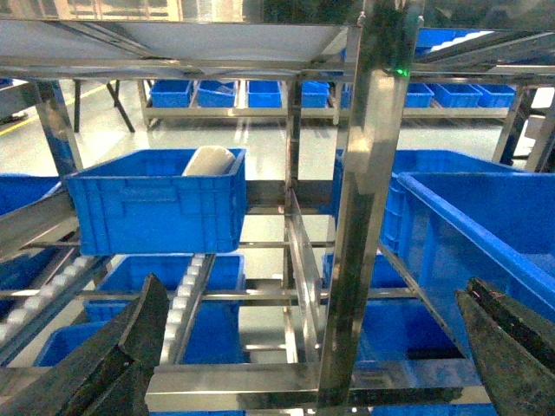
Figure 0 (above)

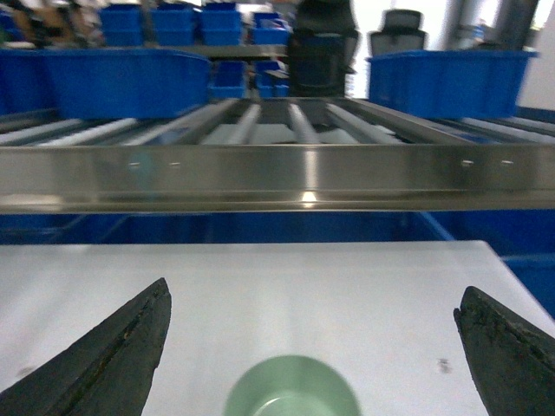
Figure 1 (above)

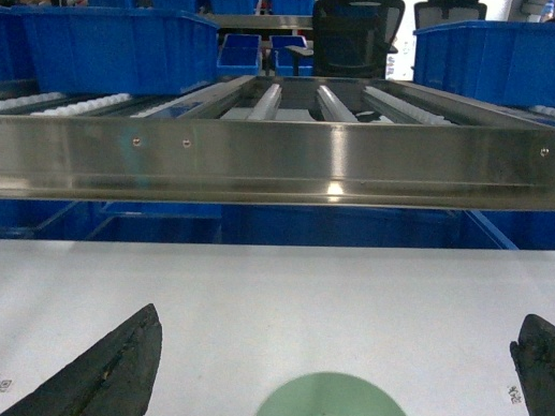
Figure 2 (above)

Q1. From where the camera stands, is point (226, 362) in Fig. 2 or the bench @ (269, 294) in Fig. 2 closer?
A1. point (226, 362) in Fig. 2

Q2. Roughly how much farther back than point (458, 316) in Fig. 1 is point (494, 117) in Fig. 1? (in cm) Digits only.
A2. 92.2

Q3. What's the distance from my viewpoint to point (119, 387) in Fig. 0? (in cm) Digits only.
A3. 7.8

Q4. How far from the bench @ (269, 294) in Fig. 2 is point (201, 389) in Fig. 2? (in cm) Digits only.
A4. 15.0

